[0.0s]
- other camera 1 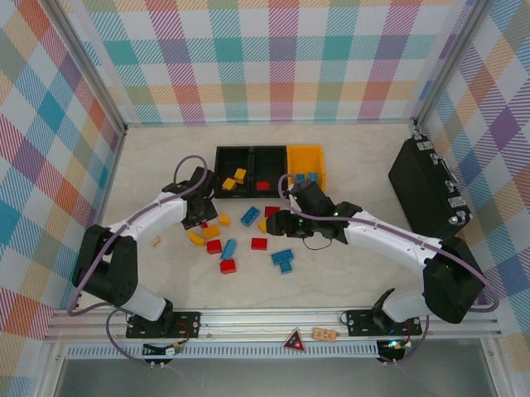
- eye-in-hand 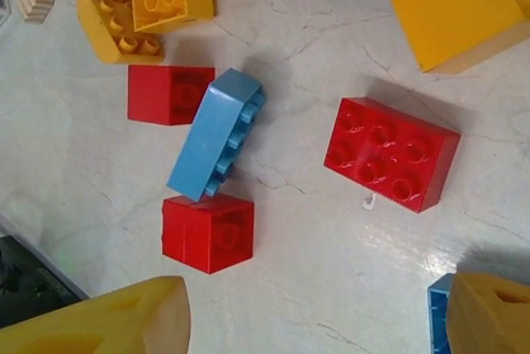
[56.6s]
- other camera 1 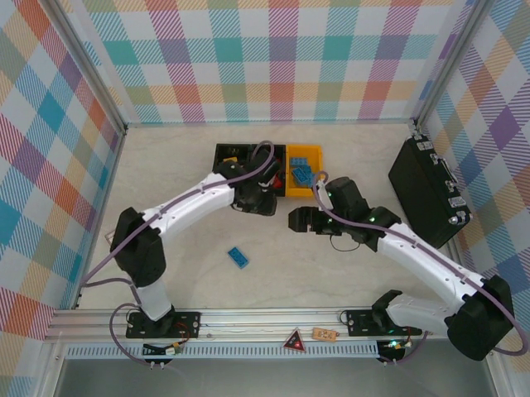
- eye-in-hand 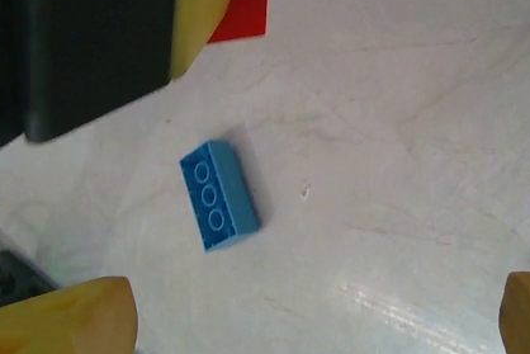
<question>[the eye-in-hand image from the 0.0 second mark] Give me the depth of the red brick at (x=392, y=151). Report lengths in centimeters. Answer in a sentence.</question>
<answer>The red brick at (x=392, y=151) appears at a camera distance of 19.9 cm.</answer>
